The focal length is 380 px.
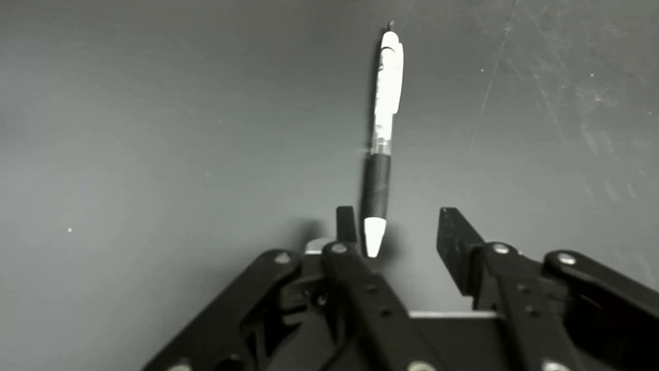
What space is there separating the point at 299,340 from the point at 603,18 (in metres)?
0.315

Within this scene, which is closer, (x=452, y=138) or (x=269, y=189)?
(x=269, y=189)

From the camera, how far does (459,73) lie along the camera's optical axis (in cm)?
23.9

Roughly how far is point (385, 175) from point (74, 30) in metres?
0.173

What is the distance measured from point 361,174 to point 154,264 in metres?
0.111

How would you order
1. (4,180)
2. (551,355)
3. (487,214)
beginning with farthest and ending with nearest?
(487,214) → (4,180) → (551,355)

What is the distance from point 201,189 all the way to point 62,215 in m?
0.059

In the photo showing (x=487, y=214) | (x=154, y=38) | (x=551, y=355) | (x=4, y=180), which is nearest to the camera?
(x=551, y=355)

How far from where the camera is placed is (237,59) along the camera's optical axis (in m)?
0.206

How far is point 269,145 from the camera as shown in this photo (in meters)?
0.198

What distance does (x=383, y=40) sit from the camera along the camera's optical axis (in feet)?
0.735

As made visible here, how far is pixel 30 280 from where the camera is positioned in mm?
158

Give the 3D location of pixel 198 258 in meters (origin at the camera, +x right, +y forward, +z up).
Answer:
(-0.062, 0.176, -0.033)

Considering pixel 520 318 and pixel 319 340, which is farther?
pixel 319 340

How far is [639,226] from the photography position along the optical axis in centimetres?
24.4

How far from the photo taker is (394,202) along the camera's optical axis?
0.678 feet

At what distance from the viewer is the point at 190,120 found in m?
0.191

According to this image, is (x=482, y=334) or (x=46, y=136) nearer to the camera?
(x=482, y=334)

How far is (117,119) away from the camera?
18.3 cm

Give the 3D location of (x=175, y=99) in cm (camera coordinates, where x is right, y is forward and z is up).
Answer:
(-7.9, 19.2, 4.5)

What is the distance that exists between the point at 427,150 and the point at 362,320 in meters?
0.152

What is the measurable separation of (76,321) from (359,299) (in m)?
0.134

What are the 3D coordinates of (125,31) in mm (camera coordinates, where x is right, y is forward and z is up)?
(-106, 195, 80)
